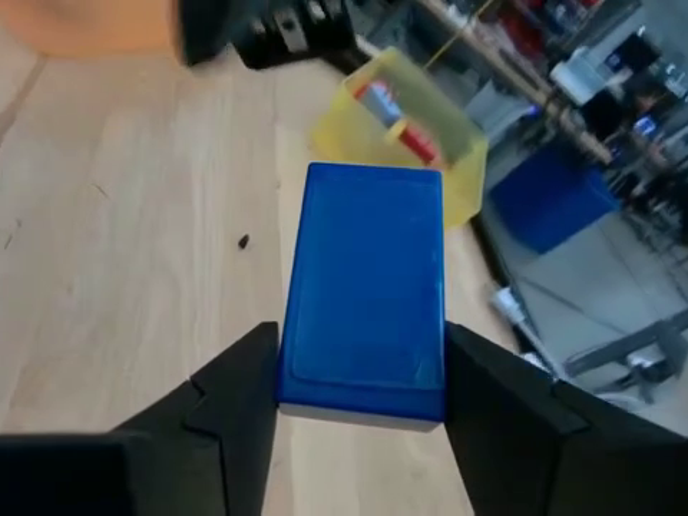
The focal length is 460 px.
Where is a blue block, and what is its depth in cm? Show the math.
Pixel: (361, 341)
Edge pixels: (292, 283), (443, 297)
Span in the image = √((443 − 292)² + (297 − 283)²) = 152 px
Physical span ≈ 3.3 cm
Depth = focal length × physical span / span in the image = 460 × 3.3 / 152 = 10.0 cm
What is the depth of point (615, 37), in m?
4.779
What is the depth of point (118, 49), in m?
0.362
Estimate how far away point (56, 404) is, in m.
0.201
